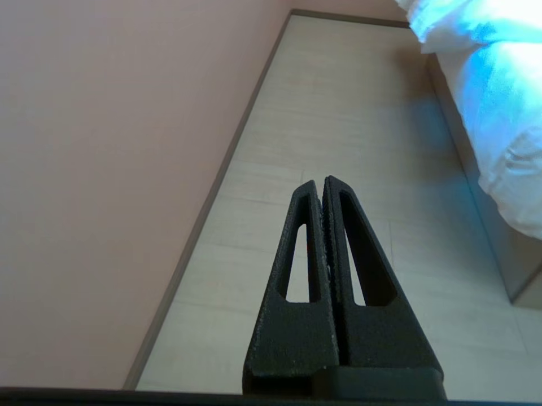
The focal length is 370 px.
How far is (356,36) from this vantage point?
7.489 feet

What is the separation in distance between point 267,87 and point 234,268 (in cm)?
103.7

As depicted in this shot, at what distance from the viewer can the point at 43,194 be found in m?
0.43

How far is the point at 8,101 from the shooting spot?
363 millimetres

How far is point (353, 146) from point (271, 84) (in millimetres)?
576

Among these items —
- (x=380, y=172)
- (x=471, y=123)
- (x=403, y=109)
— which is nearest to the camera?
(x=471, y=123)

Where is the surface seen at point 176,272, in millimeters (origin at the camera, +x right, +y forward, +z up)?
(-226, 901, -171)

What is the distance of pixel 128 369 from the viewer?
2.335 feet

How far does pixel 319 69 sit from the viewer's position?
75.19 inches

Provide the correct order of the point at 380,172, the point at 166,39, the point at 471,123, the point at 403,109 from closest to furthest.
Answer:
the point at 166,39 < the point at 471,123 < the point at 380,172 < the point at 403,109

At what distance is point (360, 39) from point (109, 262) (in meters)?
2.15

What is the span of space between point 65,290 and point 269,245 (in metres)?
0.60

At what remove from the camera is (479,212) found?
114.5 centimetres

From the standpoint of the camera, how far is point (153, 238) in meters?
0.75

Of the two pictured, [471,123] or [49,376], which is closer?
[49,376]

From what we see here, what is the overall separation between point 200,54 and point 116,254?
0.52 metres

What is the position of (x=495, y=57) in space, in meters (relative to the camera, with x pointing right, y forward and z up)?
(0.521, 0.825, 0.338)

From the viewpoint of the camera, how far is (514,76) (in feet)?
2.40

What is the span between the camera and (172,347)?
812 mm

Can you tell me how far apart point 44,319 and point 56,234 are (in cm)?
10.3

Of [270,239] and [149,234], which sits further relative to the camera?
[270,239]

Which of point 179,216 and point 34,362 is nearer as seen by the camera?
point 34,362

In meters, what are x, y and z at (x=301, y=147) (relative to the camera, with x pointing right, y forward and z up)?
(0.121, 1.387, 0.207)
